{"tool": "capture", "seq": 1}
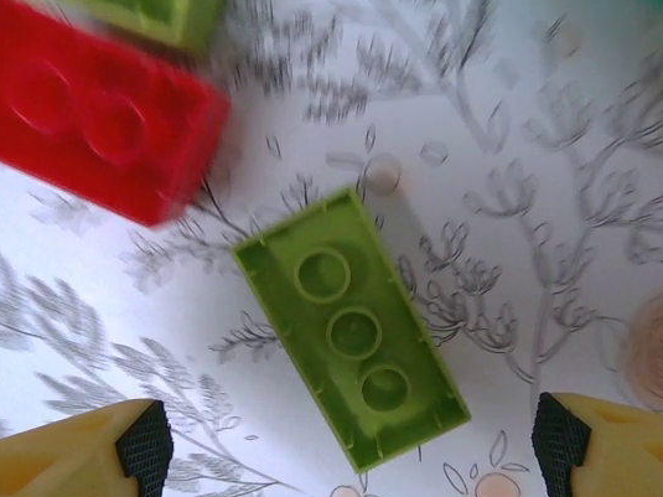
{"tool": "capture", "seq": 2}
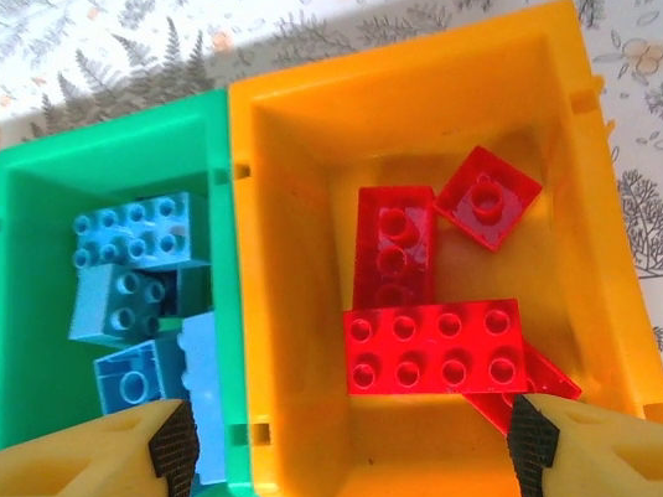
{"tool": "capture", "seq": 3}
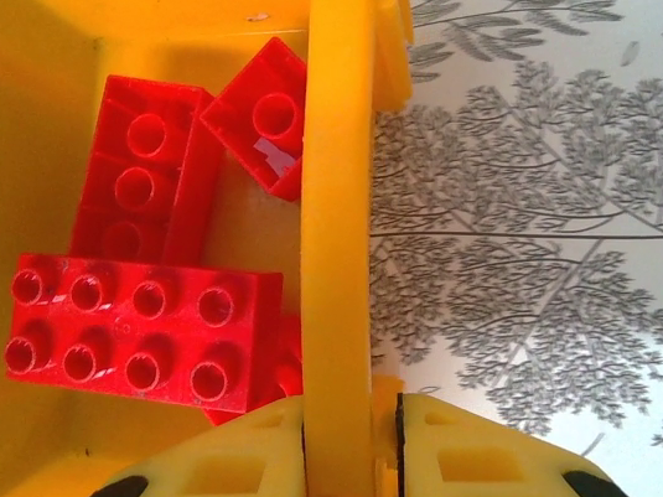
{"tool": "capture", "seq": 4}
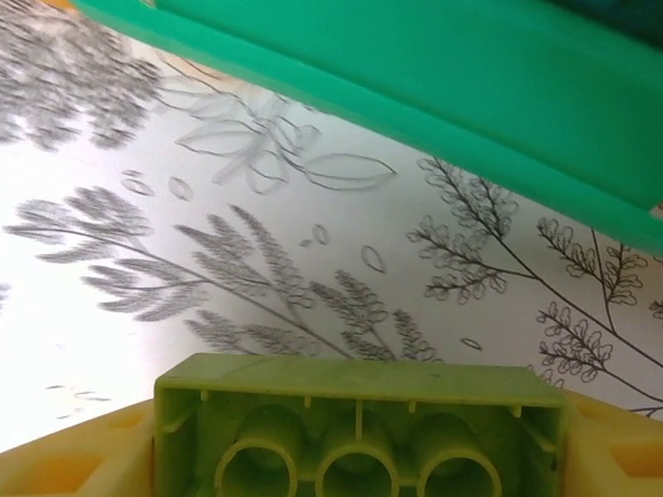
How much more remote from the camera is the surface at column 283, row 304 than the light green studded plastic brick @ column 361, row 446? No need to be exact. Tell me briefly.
4 cm farther.
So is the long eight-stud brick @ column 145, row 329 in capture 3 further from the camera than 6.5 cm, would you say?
Yes
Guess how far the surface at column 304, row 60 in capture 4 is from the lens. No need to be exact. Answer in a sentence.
It's about 7 cm away.
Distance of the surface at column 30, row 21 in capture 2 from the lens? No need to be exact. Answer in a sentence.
I'd estimate 34 cm.
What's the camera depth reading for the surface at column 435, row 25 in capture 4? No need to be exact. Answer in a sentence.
The surface at column 435, row 25 in capture 4 sits about 7 cm away.
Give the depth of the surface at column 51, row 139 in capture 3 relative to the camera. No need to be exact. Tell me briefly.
About 15 cm.
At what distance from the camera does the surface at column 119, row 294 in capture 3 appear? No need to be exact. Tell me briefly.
Roughly 12 cm from the viewpoint.
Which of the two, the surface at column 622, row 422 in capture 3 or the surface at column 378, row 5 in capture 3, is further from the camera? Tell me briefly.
the surface at column 622, row 422 in capture 3
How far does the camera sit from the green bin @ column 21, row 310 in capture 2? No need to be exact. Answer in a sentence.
I'd estimate 21 cm.
